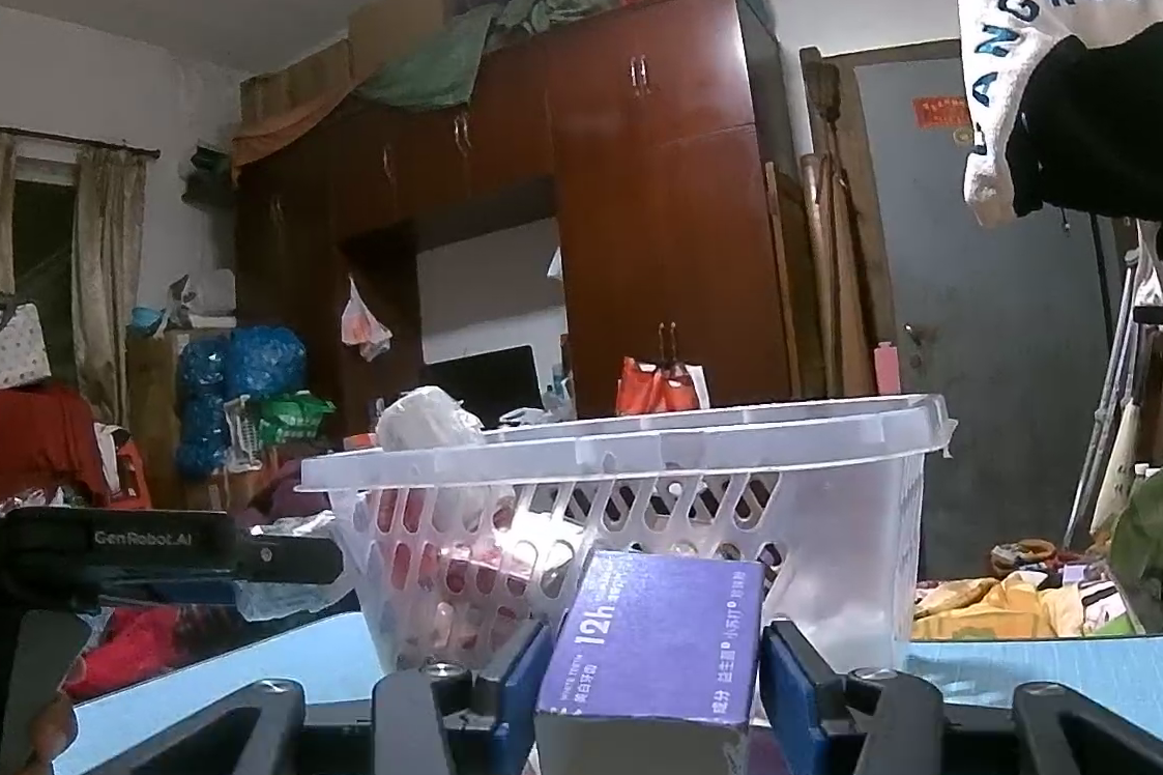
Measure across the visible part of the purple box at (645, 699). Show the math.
Physical span ≈ 3.3 cm
Edge pixels: (539, 689), (750, 710)
Apparent span = √((750 − 539)² + (710 − 689)²) = 212 px
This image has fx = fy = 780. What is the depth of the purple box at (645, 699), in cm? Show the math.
Distance from the camera = focal length × physical span / apparent span = 780 × 3.3 / 212 = 12.1 cm
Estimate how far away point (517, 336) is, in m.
3.365
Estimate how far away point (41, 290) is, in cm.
282.6
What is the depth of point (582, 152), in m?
2.648
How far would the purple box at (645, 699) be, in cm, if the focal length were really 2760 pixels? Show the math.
Distance from the camera = focal length × physical span / apparent span = 2760 × 3.3 / 212 = 43.0 cm
